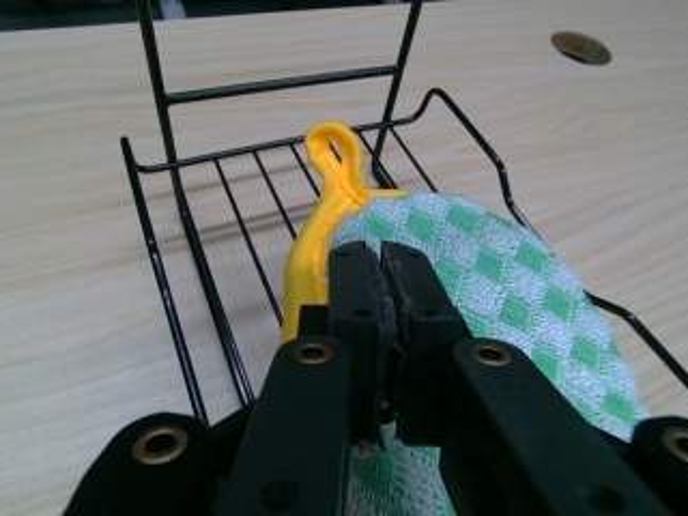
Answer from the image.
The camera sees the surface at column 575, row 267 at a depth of 24.0 cm.
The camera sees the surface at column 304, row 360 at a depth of 7.0 cm.
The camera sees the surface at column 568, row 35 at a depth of 38.7 cm.
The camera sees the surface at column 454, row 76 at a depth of 32.6 cm.
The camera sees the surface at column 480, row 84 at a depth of 32.5 cm.
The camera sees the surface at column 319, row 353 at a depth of 7.3 cm.
